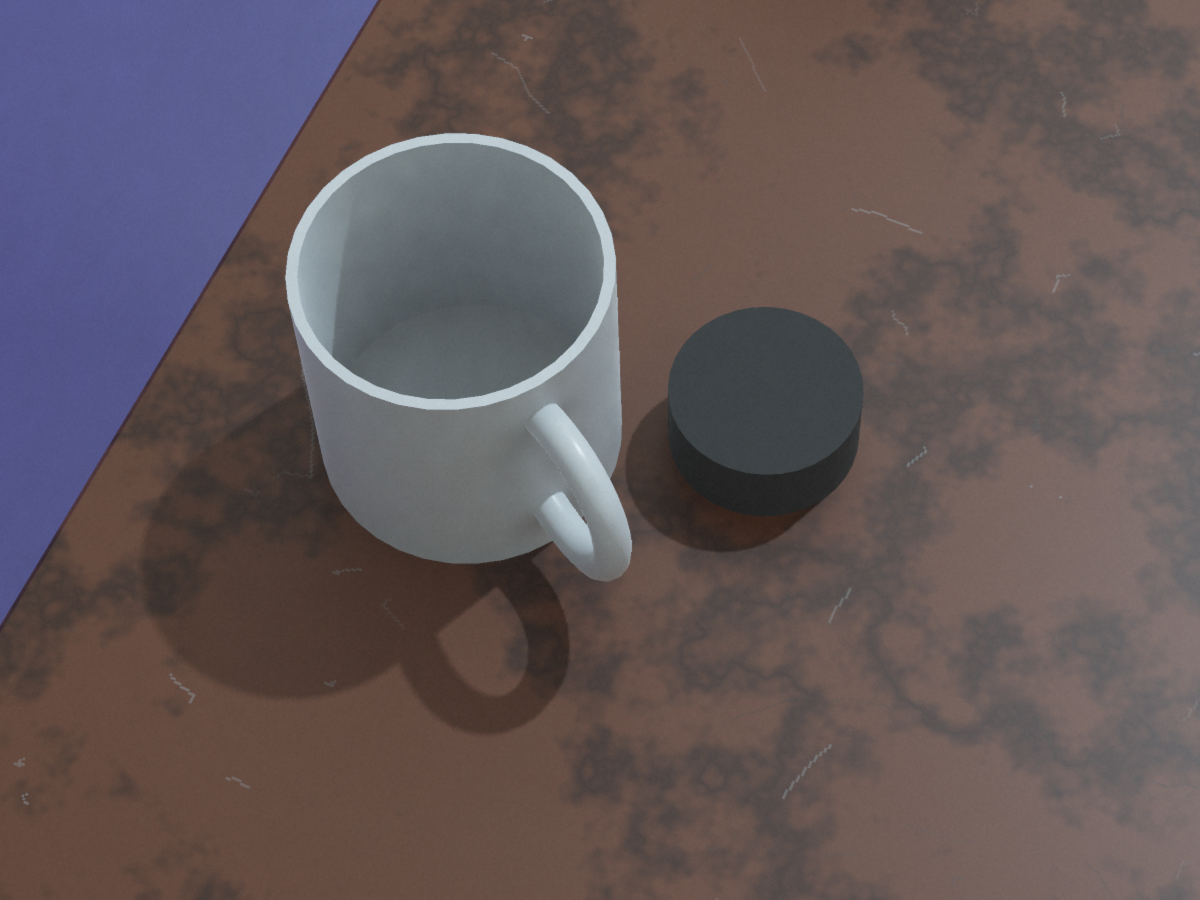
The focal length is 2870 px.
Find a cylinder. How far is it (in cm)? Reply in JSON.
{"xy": [764, 411], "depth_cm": 78.1}
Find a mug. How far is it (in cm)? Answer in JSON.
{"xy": [460, 318], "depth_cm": 82.2}
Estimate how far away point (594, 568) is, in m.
0.74
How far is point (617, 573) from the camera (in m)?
0.74
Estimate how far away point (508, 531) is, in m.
0.78
